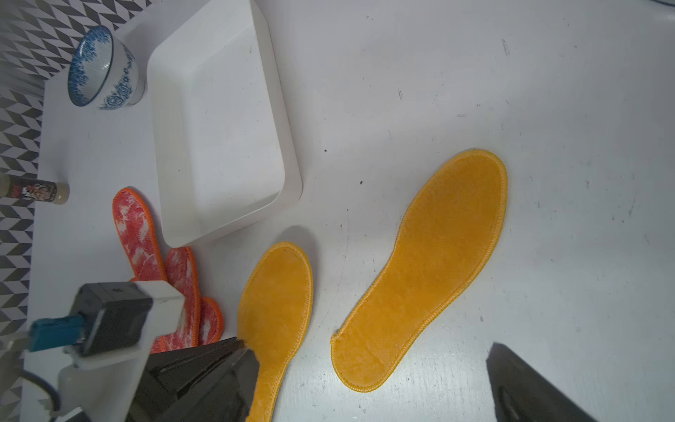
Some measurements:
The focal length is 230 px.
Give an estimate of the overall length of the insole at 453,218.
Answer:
238 millimeters
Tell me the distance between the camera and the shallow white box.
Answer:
307 millimeters
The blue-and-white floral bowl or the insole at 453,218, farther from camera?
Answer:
The blue-and-white floral bowl
